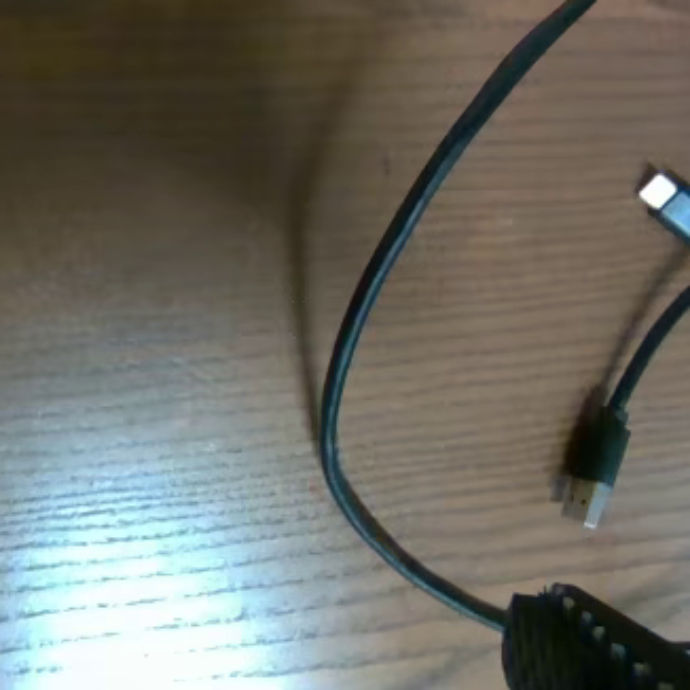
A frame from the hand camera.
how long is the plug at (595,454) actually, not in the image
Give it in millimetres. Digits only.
35

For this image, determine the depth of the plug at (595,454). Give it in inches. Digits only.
8.0

